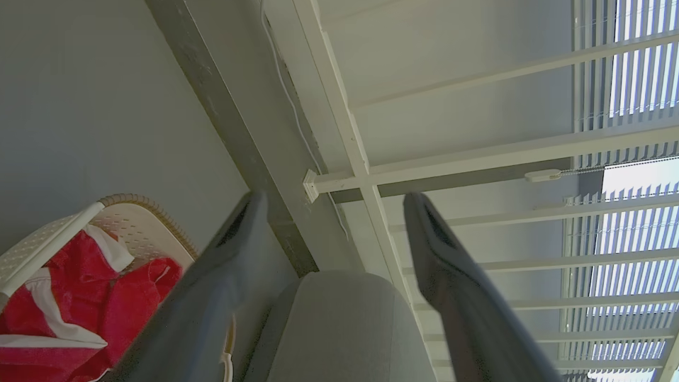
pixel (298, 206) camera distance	88.8 cm.
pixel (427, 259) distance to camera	8.2 cm.
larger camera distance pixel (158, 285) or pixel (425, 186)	Pixel (425, 186).
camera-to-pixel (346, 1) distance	87.2 cm.
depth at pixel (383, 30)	90.2 cm.
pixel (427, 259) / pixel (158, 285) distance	46.8 cm.
